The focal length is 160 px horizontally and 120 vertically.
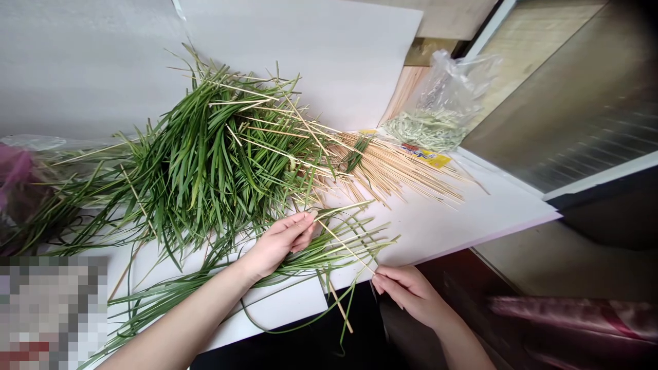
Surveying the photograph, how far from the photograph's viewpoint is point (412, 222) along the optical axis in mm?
336

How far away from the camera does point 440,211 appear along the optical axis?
36.0 centimetres

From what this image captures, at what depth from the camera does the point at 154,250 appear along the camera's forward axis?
0.895 ft

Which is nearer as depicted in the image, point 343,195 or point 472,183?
point 343,195

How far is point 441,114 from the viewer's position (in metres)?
0.454

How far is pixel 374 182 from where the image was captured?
416mm

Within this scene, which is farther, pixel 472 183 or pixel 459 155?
pixel 459 155

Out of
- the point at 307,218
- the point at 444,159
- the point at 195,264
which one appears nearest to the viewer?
the point at 307,218

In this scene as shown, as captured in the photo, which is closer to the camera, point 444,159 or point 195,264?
point 195,264

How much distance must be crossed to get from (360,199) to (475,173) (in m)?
0.364

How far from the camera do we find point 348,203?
0.366 metres

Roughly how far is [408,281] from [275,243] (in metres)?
0.188

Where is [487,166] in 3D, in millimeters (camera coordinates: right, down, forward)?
(490, -84, 485)

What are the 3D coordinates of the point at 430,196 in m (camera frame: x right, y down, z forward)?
(0.255, 0.029, 0.387)

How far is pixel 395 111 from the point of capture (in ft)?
1.985

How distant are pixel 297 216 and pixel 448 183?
410 mm

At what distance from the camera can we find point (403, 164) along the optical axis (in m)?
0.463

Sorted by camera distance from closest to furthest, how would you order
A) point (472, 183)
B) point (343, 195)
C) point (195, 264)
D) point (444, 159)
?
point (195, 264), point (343, 195), point (472, 183), point (444, 159)

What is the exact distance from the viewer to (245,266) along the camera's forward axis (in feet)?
0.631

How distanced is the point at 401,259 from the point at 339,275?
0.114 meters

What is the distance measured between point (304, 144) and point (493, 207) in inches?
18.45

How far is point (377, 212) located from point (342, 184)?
12.0cm

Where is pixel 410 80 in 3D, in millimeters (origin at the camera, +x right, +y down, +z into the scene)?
(277, -447, 513)
